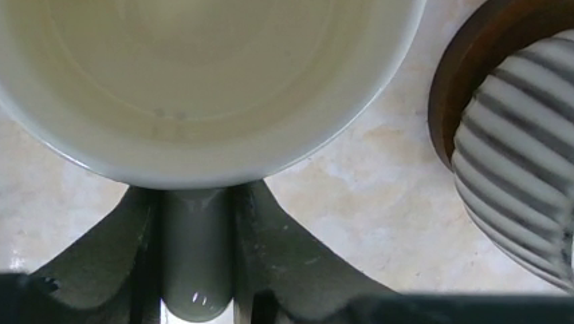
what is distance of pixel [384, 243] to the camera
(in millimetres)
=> 303mm
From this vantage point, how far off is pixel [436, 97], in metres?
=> 0.260m
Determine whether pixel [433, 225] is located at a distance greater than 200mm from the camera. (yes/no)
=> Yes
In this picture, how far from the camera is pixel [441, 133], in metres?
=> 0.266m
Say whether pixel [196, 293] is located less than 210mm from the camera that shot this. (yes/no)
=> Yes
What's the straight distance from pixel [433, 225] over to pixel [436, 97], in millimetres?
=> 76mm
